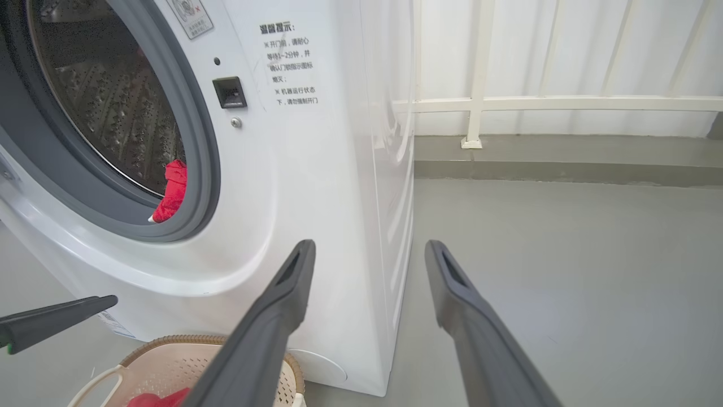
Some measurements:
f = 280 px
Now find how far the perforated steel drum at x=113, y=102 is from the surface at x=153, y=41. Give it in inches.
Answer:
18.8
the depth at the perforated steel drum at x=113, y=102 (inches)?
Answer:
20.5
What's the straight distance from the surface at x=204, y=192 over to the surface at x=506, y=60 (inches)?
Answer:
44.7
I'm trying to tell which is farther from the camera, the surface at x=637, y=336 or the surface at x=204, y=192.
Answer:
surface at x=637, y=336
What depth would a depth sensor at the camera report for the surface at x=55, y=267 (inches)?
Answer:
17.4
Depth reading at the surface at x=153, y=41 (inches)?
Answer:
7.6
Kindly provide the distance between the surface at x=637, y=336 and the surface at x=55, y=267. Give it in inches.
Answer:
40.6
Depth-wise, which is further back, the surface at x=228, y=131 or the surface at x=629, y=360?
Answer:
surface at x=629, y=360
